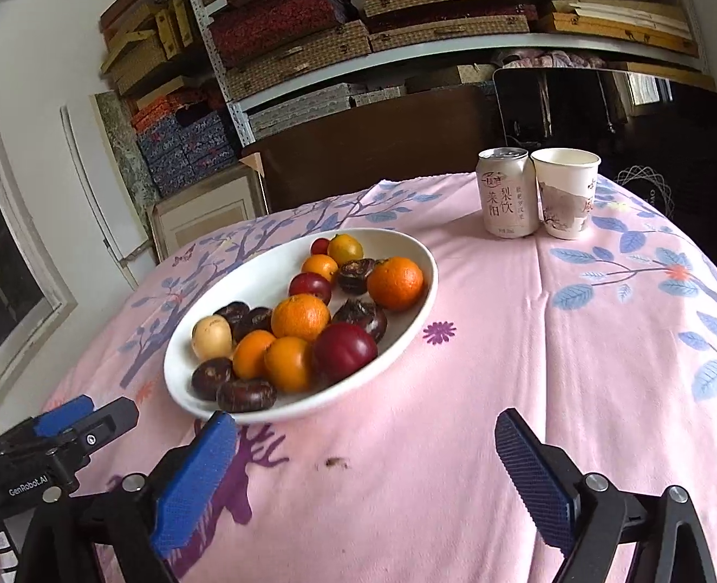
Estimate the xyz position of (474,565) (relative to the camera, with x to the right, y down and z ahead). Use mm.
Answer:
(53, 124, 107)

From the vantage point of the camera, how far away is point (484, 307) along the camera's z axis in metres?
0.254

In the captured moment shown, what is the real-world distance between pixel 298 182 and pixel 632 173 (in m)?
1.187

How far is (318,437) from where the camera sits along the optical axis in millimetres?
199

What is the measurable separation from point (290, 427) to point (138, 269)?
1.522 m

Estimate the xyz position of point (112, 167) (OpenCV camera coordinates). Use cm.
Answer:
(-113.8, -60.4, 116.3)

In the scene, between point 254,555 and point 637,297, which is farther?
point 637,297

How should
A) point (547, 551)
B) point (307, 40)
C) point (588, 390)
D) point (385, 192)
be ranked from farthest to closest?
point (307, 40)
point (385, 192)
point (588, 390)
point (547, 551)

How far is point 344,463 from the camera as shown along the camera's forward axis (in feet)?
0.586

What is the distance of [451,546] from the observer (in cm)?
12.0

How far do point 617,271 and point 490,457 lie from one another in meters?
0.202

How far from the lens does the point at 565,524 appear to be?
54 millimetres

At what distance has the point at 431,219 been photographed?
417 mm

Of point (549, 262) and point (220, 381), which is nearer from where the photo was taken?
point (220, 381)

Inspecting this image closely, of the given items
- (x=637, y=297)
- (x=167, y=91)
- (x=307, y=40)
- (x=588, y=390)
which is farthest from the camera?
(x=167, y=91)

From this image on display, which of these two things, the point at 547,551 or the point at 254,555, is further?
the point at 254,555

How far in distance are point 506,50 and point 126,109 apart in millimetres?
1695

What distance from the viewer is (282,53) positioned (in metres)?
0.930

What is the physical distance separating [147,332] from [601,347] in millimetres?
516

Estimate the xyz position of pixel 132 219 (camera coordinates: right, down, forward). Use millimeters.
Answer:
(-1071, -365, 1304)

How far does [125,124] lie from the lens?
1.203m

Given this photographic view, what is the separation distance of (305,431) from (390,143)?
1.043 m

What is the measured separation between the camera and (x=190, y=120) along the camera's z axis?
4.210 feet
